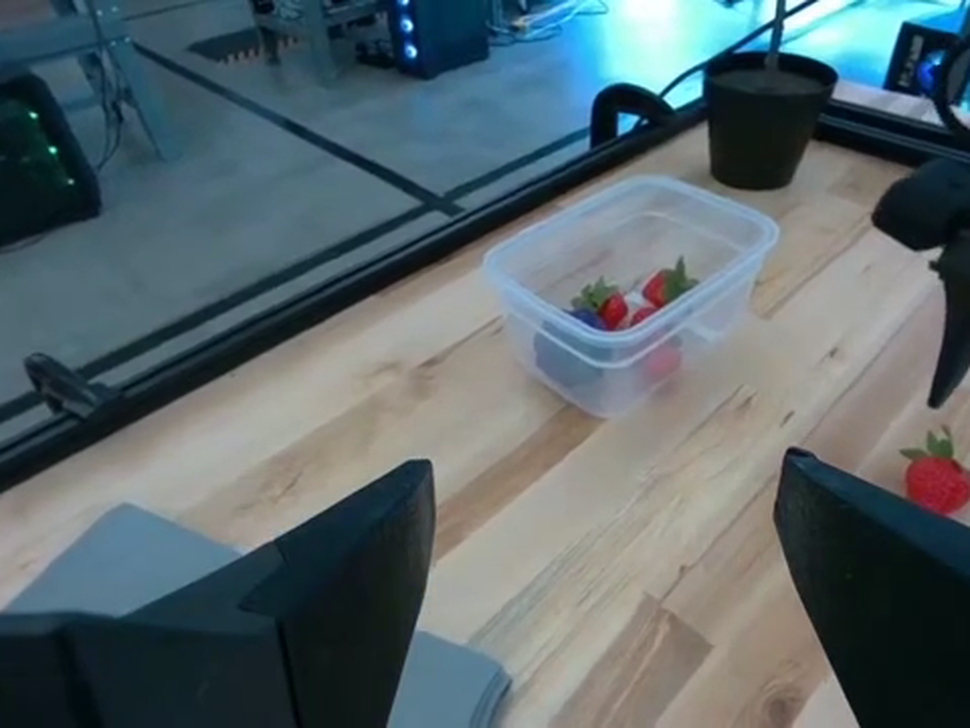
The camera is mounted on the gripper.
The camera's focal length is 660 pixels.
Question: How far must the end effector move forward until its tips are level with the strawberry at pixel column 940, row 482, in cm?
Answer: 20.8 centimeters

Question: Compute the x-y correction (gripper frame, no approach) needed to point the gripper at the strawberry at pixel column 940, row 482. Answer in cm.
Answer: 20.2 centimeters right / 11.8 centimeters down

